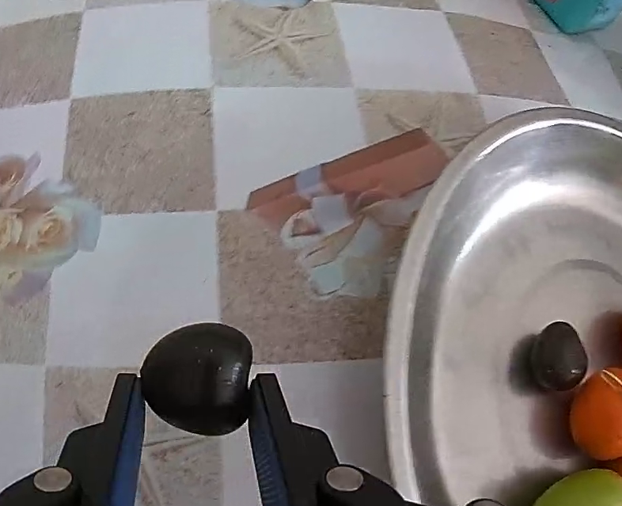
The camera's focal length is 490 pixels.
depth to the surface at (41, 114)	7.7 inches
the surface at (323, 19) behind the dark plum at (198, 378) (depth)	5.3 inches
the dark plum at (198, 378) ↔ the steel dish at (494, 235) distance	5.9 inches
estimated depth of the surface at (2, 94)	7.7 inches
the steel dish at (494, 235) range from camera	8.0 inches
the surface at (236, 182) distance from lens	7.7 inches
